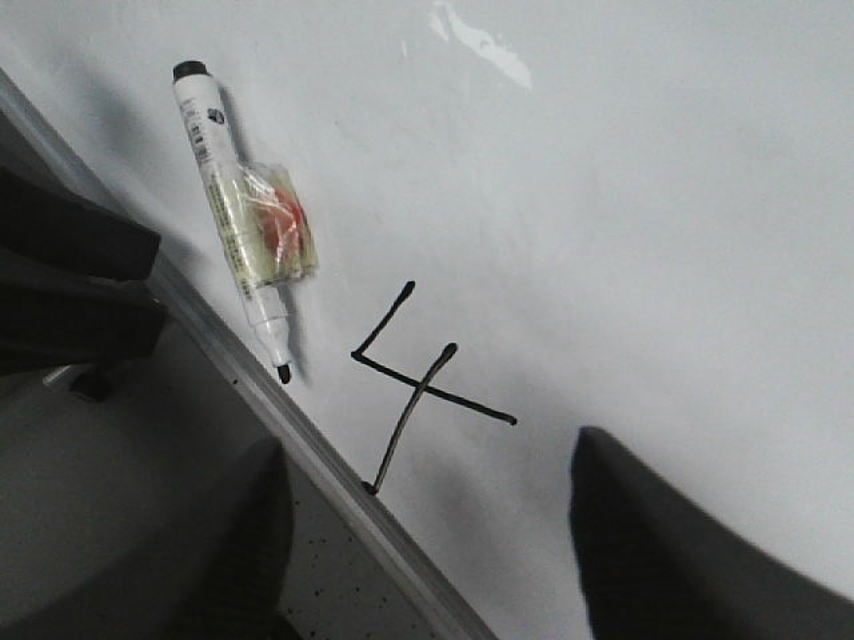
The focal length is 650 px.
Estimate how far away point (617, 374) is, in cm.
20.6
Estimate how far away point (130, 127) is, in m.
0.33
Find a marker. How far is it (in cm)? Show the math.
Location: (196, 90)
Edge pixels: (187, 62), (288, 380)
Span in pixels = √((288 - 187)² + (380 - 62)²) = 334 px
Physical span ≈ 13.2 cm
Depth = focal length × physical span / span in pixels = 650 × 13.2 / 334 = 25.7 cm
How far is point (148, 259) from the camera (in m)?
0.22
